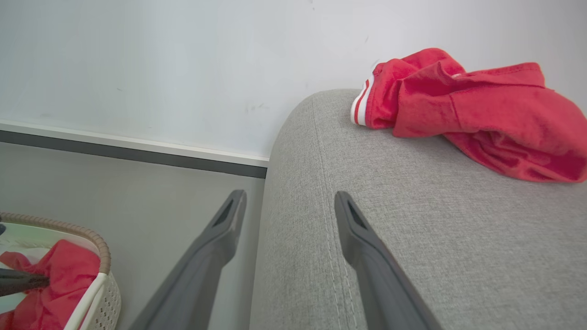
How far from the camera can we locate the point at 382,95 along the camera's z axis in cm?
21.9

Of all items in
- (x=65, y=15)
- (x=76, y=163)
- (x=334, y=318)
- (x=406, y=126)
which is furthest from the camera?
(x=76, y=163)

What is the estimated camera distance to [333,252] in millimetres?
142

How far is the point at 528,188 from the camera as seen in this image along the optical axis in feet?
0.57

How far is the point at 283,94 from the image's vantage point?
49.5 centimetres

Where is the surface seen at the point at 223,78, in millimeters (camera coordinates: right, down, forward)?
(-145, -176, 471)

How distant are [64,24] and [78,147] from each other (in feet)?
0.97

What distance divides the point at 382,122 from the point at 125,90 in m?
0.53

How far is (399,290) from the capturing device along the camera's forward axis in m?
0.06

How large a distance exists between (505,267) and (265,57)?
18.07 inches

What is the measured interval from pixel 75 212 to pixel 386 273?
0.62 metres

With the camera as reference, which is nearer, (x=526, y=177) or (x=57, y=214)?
(x=526, y=177)

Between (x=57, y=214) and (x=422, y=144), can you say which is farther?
(x=57, y=214)

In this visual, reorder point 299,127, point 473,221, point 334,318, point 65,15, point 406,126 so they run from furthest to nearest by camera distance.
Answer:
point 65,15 > point 299,127 > point 406,126 > point 473,221 > point 334,318

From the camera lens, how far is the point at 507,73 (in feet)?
0.53

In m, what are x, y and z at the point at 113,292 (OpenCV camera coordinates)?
(-0.254, 0.179, 0.289)

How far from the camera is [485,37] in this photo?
1.400ft

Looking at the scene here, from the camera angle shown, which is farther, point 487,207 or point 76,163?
point 76,163

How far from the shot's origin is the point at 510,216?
0.15m

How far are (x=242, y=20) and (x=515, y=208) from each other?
1.507 ft

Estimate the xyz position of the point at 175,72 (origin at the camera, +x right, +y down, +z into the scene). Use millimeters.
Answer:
(-239, -186, 460)

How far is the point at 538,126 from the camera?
153 millimetres

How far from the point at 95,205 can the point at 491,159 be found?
665 millimetres
